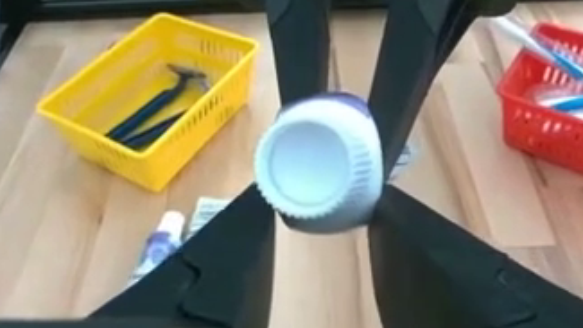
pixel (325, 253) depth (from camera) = 404 millimetres
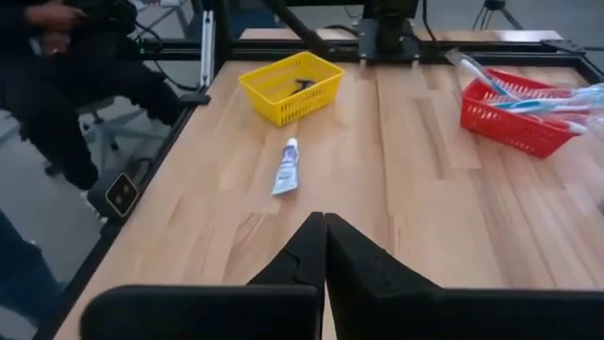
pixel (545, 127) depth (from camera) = 403 millimetres
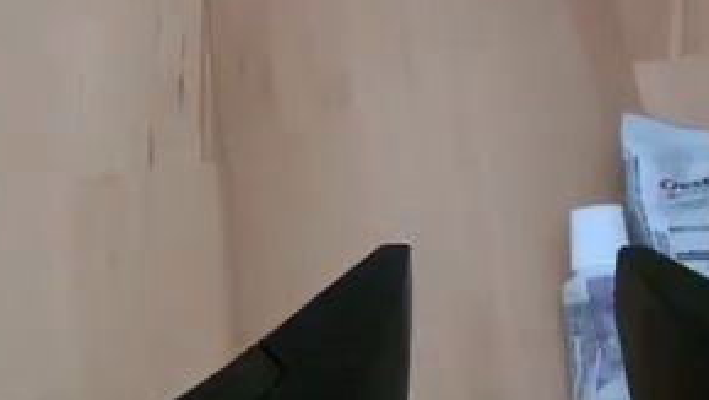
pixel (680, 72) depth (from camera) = 253 millimetres
